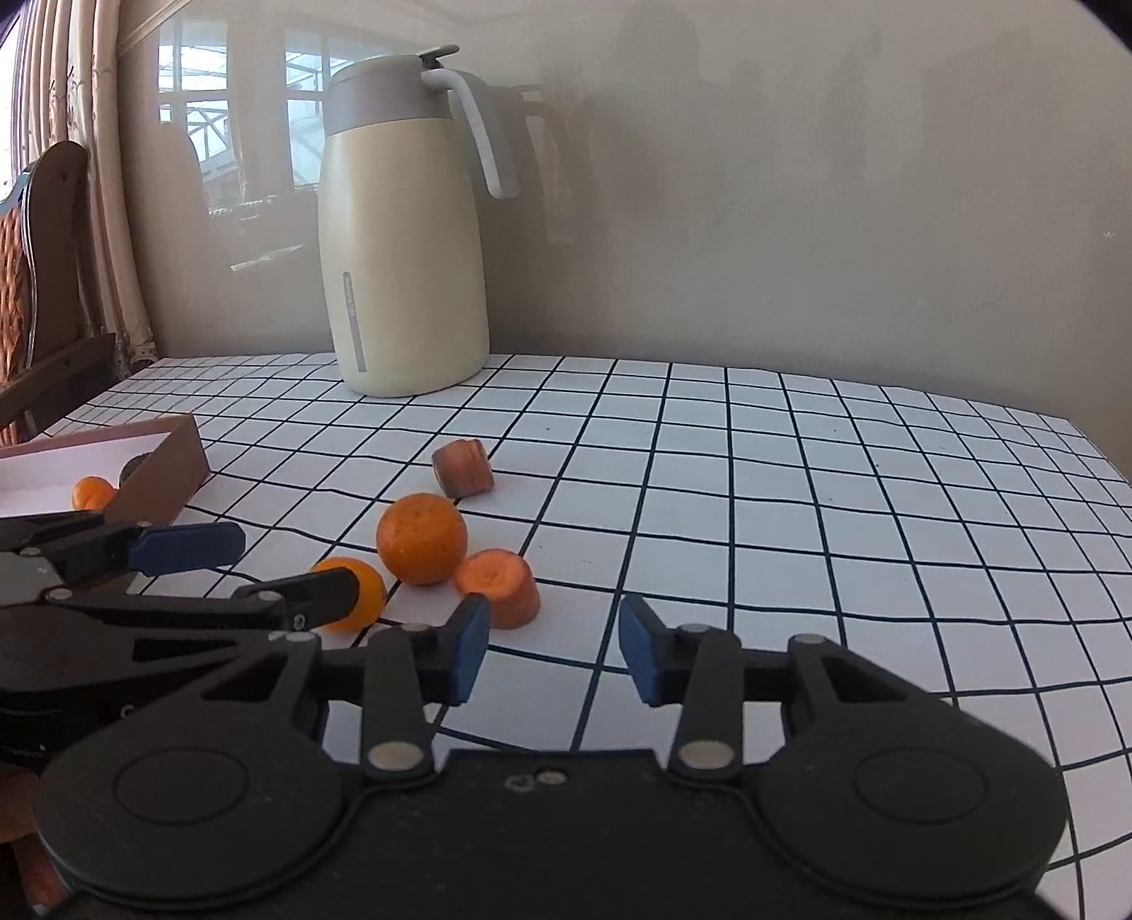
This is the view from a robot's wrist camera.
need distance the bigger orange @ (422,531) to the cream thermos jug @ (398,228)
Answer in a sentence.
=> Between the bigger orange @ (422,531) and the cream thermos jug @ (398,228), the distance is 246 millimetres.
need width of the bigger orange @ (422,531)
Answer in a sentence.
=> The bigger orange @ (422,531) is roughly 38 millimetres across.
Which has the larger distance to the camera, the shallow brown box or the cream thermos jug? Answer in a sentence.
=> Given the shallow brown box and the cream thermos jug, the farther one from the lens is the cream thermos jug.
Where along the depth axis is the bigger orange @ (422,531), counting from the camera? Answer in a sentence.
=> The distance from the camera to the bigger orange @ (422,531) is 210 millimetres.
